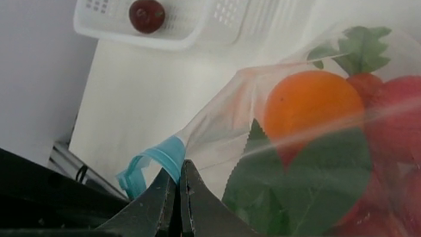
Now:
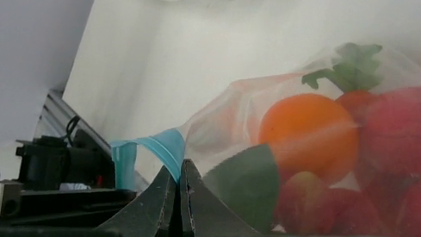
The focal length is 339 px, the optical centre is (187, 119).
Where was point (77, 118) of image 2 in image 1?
[85, 168]
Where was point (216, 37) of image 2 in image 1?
[221, 79]
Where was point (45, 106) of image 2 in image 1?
[51, 158]
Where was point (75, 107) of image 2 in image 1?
[82, 157]
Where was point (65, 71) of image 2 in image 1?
[68, 123]
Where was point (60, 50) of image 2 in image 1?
[63, 102]
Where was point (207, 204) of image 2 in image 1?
on the gripper
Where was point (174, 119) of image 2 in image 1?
hidden
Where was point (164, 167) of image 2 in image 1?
on the gripper
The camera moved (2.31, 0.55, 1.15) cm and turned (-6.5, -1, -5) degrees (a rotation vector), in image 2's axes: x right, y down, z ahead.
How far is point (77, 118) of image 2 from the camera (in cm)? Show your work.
In image 1: (85, 168)
Lens distortion: small
With the camera's turn undone = (85, 168) rotated by (6.5, 1, 5) degrees = (90, 120)
Parallax in x = 90 − 77 = 13 px
Pixels from centre = 90 − 187 = -97 px
Depth = (focal length × move right − pixels from centre × move ahead) ÷ parallax = (339 × 2.31 − (-97) × 1.15) ÷ 13 = (783.09 − (-111.55)) ÷ 13 = 894.64 ÷ 13 = 68.8 cm
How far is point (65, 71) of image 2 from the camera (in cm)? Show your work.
In image 1: (68, 123)
Lens distortion: small
With the camera's turn undone = (68, 123) rotated by (6.5, 1, 5) degrees = (76, 74)
Parallax in x = 76 − 65 = 11 px
Pixels from centre = 76 − 187 = -111 px
Depth = (focal length × move right − pixels from centre × move ahead) ÷ parallax = (339 × 2.31 − (-111) × 1.15) ÷ 11 = (783.09 − (-127.65)) ÷ 11 = 910.74 ÷ 11 = 82.8 cm
